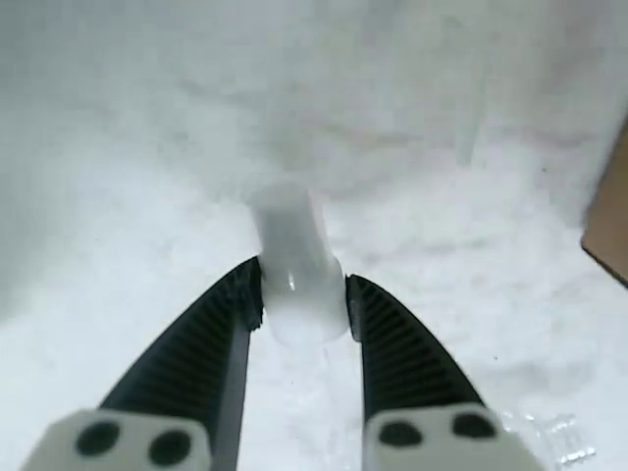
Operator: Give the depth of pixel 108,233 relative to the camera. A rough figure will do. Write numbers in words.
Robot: sixteen centimetres
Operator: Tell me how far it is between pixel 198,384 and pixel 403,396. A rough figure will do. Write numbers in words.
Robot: four centimetres
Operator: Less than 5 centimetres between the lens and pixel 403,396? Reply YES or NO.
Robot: NO
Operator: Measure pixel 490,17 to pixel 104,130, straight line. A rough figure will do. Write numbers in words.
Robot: thirteen centimetres
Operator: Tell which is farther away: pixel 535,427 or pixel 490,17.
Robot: pixel 535,427
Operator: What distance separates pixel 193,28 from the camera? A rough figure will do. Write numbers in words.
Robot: thirteen centimetres
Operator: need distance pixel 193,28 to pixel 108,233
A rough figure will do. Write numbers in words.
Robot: seven centimetres
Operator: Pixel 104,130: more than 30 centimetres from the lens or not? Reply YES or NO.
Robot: NO
